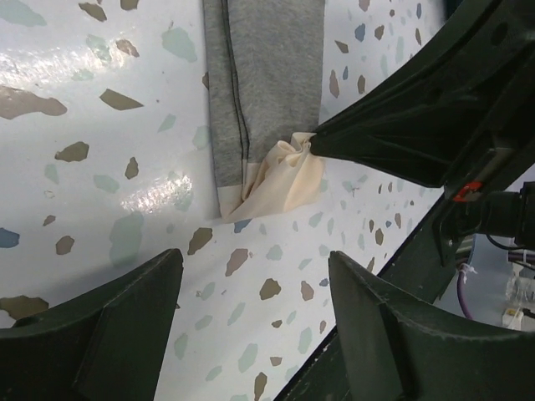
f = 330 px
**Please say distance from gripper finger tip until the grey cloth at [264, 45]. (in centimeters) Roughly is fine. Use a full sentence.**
The grey cloth at [264, 45] lies roughly 12 centimeters from the fingertips.

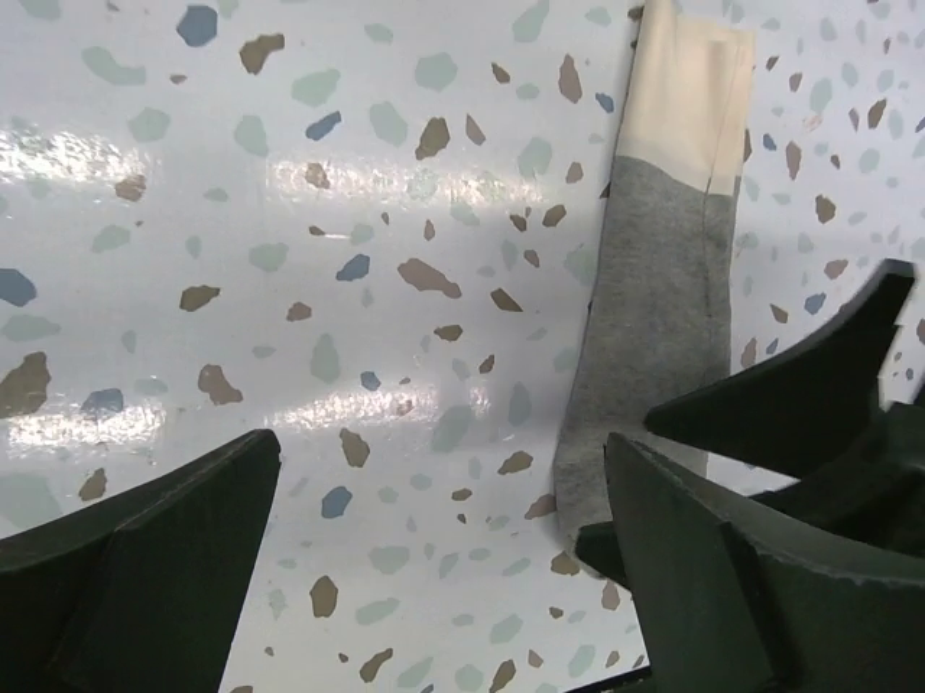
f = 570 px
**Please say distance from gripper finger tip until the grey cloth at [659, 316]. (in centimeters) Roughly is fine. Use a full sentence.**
The grey cloth at [659, 316] lies roughly 19 centimeters from the fingertips.

